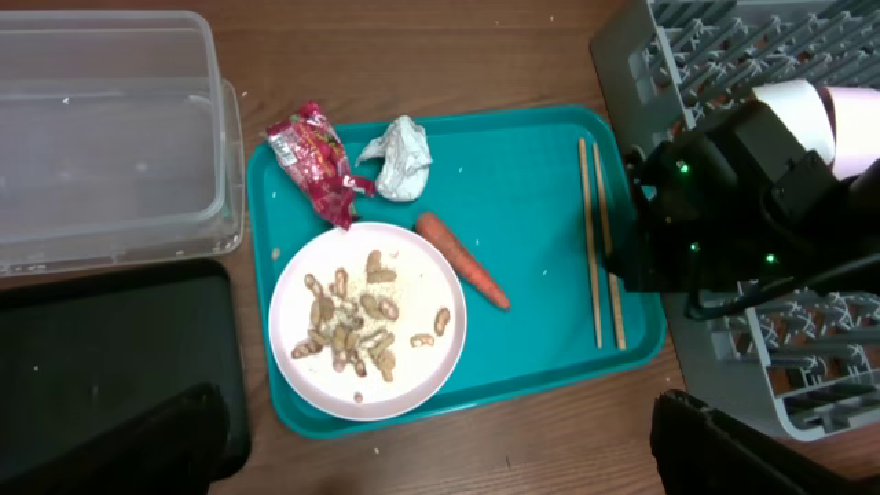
With respect to the fingers, the teal tray at [505, 194] is located on the right.
Straight-line range from the fingertips to the carrot at [432, 228]: 35.8 cm.
From the end effector fingertips to the plate at [426, 290] it is 35.8 cm.
